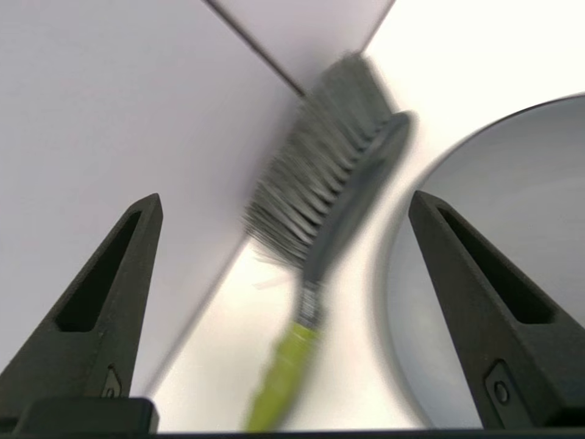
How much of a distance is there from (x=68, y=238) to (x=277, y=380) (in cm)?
19.3

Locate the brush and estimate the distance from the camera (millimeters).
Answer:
(333, 177), 325 millimeters

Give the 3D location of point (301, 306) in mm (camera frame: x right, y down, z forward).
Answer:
(6, 67, 304)

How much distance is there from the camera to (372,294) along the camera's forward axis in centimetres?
29.1

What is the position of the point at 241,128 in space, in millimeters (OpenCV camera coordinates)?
(-47, -82, 351)

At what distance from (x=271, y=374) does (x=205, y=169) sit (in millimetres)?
178

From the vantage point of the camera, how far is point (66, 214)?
11.06 inches

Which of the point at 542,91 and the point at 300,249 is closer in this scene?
the point at 542,91

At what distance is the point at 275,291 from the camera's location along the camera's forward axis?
0.329m

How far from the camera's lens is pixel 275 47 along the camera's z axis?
13.34 inches

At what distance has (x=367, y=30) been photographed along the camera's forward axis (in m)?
0.366

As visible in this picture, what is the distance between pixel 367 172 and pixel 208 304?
0.185 m

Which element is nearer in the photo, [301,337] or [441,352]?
[441,352]

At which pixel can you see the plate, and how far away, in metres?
(528, 202), 0.250 metres

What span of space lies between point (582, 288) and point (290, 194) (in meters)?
0.204

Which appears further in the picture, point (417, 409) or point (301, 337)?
point (301, 337)

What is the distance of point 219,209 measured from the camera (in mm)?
366

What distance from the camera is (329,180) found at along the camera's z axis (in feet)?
1.062

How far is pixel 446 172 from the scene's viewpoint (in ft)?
0.880
